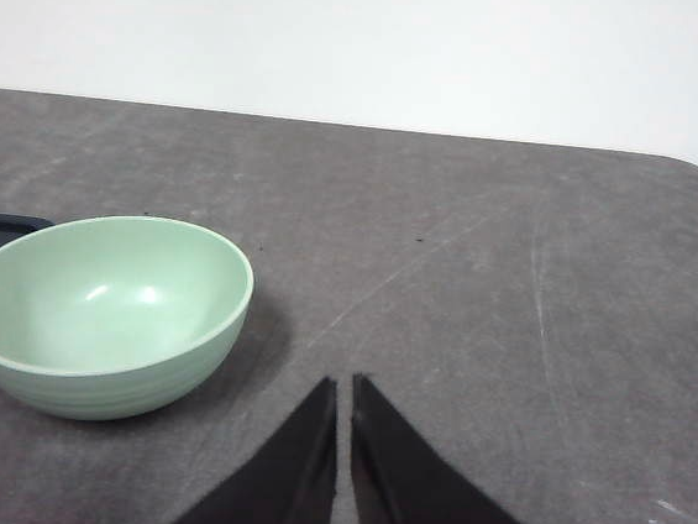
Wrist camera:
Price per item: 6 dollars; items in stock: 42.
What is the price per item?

The price per item is 6 dollars.

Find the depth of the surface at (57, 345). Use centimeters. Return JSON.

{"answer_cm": 31.0}

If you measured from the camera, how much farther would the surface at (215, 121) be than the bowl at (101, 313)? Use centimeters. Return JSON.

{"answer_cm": 34.6}

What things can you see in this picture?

There is a bowl, part of a dark object behind it, a grey tabletop, a pale background and two dark gripper fingers.

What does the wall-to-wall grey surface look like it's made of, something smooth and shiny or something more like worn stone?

Something like worn stone

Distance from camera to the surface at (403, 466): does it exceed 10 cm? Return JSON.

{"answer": false}

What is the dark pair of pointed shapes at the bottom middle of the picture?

They look like the fingers of the gripper.

